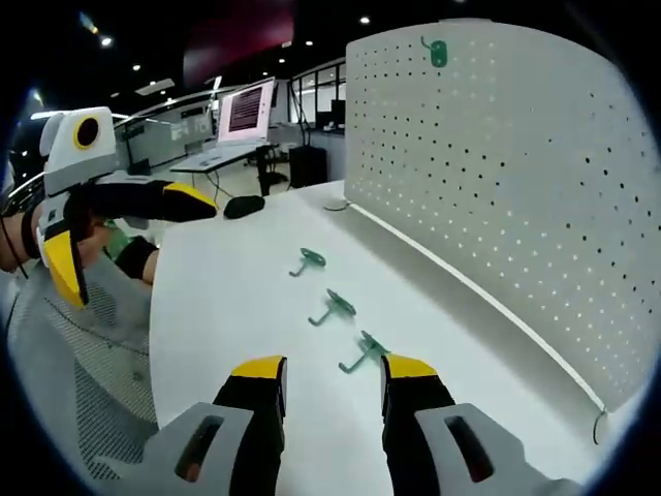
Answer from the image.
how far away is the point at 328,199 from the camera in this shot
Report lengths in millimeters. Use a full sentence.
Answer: From the lens, the point at 328,199 is about 510 millimetres away.
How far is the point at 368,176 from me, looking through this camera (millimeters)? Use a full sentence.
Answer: The range from the camera to the point at 368,176 is 395 millimetres.
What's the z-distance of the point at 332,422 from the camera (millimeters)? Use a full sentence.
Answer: The range from the camera to the point at 332,422 is 146 millimetres.
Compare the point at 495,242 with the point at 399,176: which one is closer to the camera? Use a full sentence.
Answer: Of the point at 495,242 and the point at 399,176, the shallower in depth is the point at 495,242.
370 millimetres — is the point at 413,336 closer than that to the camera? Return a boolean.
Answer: True
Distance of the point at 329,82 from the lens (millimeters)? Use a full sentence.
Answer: In this image, the depth of the point at 329,82 is roughly 3945 millimetres.
